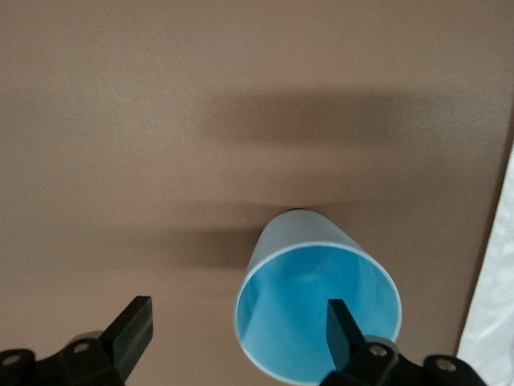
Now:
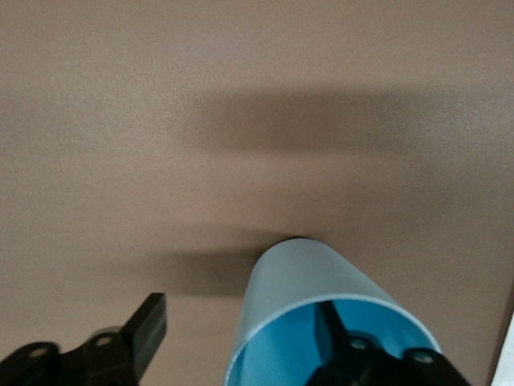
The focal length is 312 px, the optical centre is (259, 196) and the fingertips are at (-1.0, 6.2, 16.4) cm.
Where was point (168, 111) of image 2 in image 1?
[192, 103]
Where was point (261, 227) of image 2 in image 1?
[266, 202]
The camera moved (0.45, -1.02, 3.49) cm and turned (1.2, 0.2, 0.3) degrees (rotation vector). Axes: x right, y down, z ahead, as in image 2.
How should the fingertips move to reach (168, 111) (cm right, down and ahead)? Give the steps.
Match in image 1: (192, 103)
Lens distortion: small
With the camera's turn undone = (192, 103) rotated by (-1.2, -0.2, -0.3) degrees = (191, 110)
Parallax in x = 191 - 168 = 23 px
Pixels from centre = 191 - 259 = -68 px
Depth = (focal length · move right - pixels from centre · move ahead) / parallax = (312 · 0.45 - (-68) · 3.49) / 23 = (140.4 - (-237.32)) / 23 = 377.72 / 23 = 16.4 cm
Right of the camera = (x - centre x) · depth / focal length = (168 - 259) · 16.4 / 312 = -4.8 cm
Down from the camera = (y - centre y) · depth / focal length = (111 - 196) · 16.4 / 312 = -4.5 cm
From the fingertips = (right, down, depth) - fingertips = (-4.8, -4.5, 16.4) - (-1.0, 6.2, 16.4) = (-3.8, -10.7, 0.0) cm
Would closing now pinch that exact spot? no
